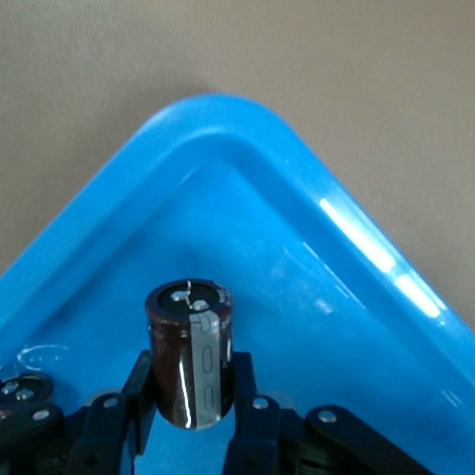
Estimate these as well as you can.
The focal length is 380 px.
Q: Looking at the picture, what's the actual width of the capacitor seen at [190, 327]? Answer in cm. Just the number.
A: 2.7
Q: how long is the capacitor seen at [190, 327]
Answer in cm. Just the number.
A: 5.2
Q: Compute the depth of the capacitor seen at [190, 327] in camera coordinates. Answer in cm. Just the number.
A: 12.2
